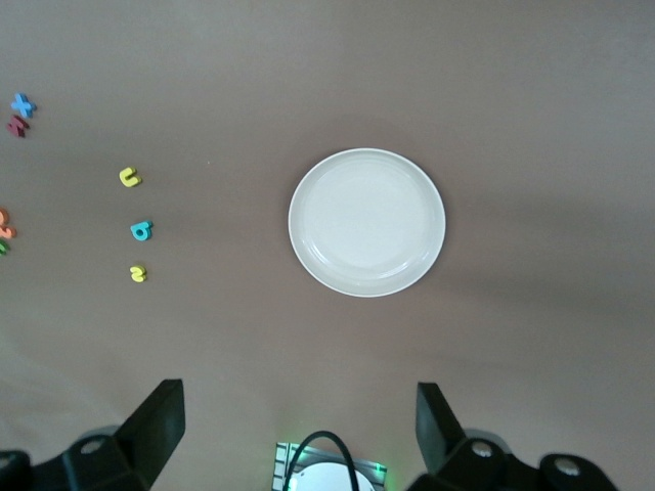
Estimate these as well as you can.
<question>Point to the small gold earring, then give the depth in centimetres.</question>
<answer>Not found.</answer>
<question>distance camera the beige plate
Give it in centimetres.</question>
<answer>52 centimeters.</answer>
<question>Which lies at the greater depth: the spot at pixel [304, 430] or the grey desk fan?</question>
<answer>Not in the image.</answer>
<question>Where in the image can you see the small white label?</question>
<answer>Not visible.</answer>
